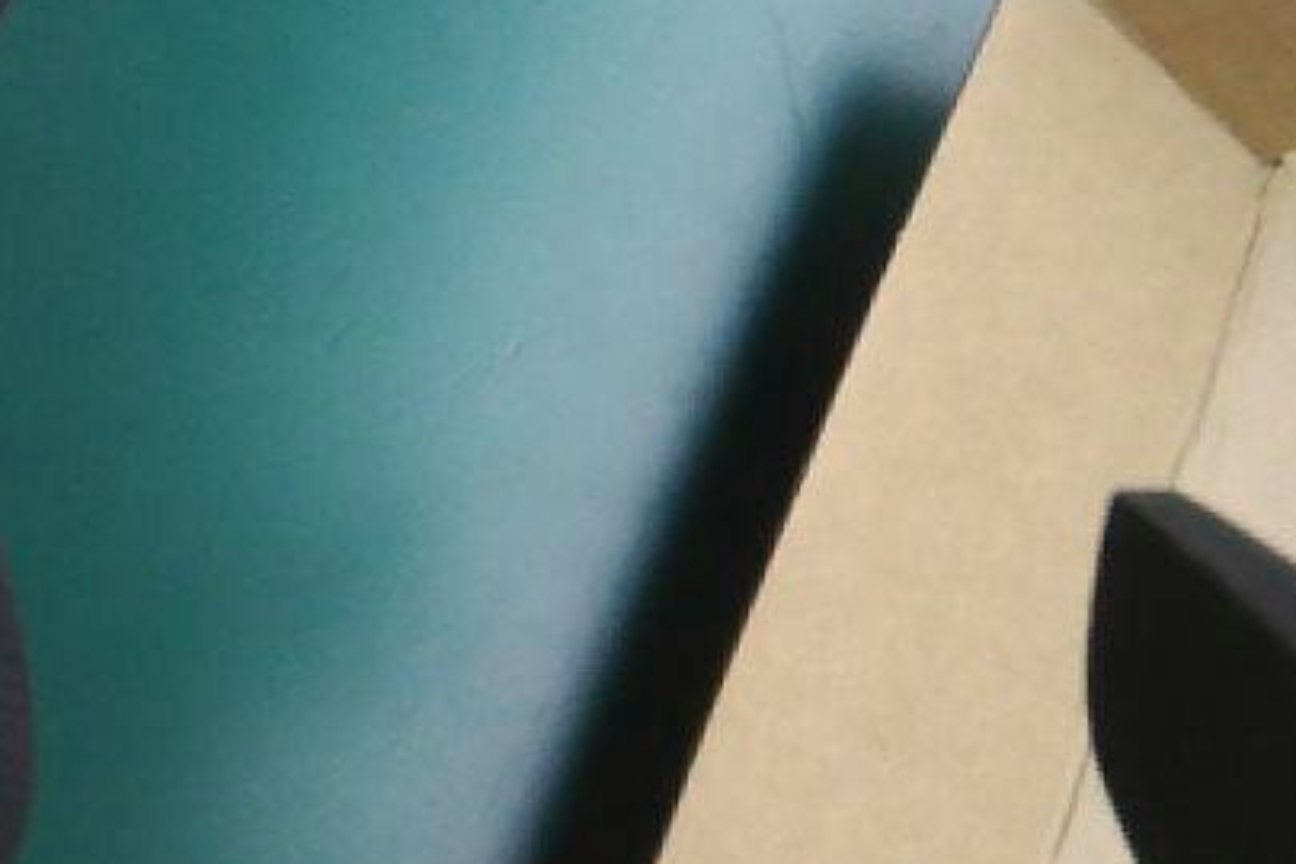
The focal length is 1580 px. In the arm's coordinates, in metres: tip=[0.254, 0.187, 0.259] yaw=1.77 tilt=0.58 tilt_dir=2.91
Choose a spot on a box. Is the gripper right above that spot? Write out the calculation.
Box: pixel (1259, 139)
Spot straight below the gripper: (280, 529)
Error right in the image ≈ 0.230 m
Error up in the image ≈ 0.084 m
Image right, in the arm's axes = (cos(yaw), sin(yaw)) = (cos(1.77), sin(1.77)) = (-0.198, 0.980)
Image up, in the arm's axes = (-sin(yaw), cos(yaw)) = (-0.980, -0.198)
Move = error right × image right + error up × image up = 0.230 × (-0.198, 0.980) + 0.084 × (-0.980, -0.198) = (-0.128, 0.209) m
Target = tip + move = (0.254, 0.187) + (-0.128, 0.209) = (0.126, 0.396) m
Length of the move = √((-0.128)² + 0.209²) = 0.245 m
Lined up (within 0.02 m)? 0.245 ≥ 0.02, so no
